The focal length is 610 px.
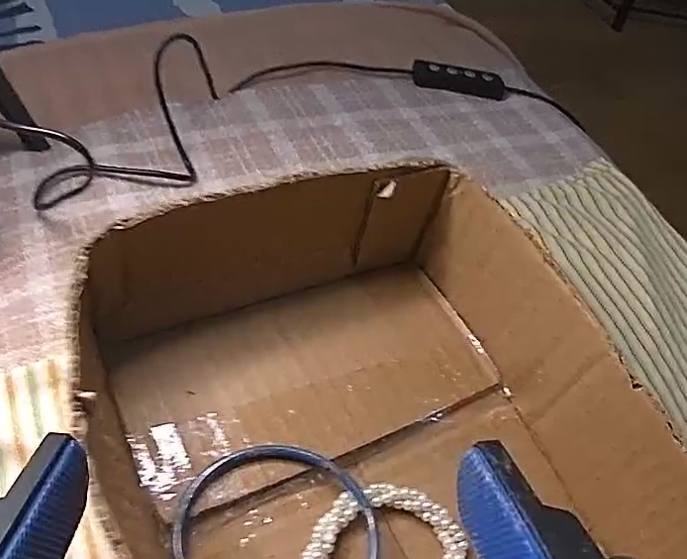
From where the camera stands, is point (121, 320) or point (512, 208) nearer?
point (121, 320)

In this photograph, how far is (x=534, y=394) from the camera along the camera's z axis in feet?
0.81

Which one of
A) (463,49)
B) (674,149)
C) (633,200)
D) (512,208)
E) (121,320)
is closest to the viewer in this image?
(121,320)

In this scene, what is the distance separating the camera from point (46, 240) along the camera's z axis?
27.1 cm

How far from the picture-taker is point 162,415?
0.716 feet

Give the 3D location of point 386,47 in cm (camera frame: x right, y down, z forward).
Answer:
(3.6, -17.9, 44.8)

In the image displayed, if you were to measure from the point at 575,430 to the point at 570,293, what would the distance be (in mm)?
56

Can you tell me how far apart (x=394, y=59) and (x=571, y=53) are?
110.9 centimetres

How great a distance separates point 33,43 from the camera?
0.40 meters

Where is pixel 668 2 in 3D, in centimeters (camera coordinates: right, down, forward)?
(121.1, -98.9, 182.8)

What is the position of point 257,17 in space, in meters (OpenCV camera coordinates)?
(-0.063, -0.206, 0.445)

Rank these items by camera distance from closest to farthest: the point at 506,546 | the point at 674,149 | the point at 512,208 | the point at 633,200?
1. the point at 506,546
2. the point at 512,208
3. the point at 633,200
4. the point at 674,149

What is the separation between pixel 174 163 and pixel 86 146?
53 mm

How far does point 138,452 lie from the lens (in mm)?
206

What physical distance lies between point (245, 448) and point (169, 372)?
0.146ft

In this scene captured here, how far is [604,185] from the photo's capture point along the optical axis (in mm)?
374

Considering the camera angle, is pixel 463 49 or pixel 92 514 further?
pixel 463 49

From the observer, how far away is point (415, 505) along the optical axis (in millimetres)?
214

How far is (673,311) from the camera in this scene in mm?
317

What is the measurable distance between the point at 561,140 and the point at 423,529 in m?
0.30

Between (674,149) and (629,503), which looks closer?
(629,503)

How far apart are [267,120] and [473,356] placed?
0.618 feet

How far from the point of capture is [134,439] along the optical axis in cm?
21.0
